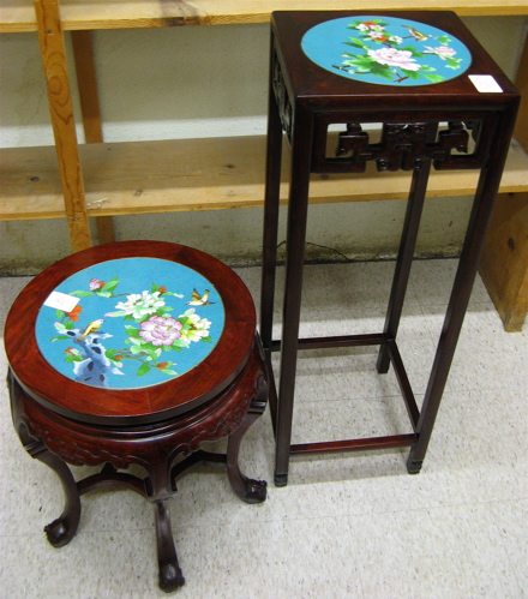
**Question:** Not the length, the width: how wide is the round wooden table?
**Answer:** From the image, the width of the round wooden table is estimated at 0.40 m.

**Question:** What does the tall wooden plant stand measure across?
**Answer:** The breadth of the tall wooden plant stand is about 0.35 m.

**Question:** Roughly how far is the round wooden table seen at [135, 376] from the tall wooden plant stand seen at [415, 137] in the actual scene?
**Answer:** The segment joining the round wooden table seen at [135, 376] and the tall wooden plant stand seen at [415, 137] has a length of 0.55 m.

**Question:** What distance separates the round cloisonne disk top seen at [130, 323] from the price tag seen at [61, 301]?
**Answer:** Taking depth into account, the round cloisonne disk top seen at [130, 323] and the price tag seen at [61, 301] are 0.12 m apart.

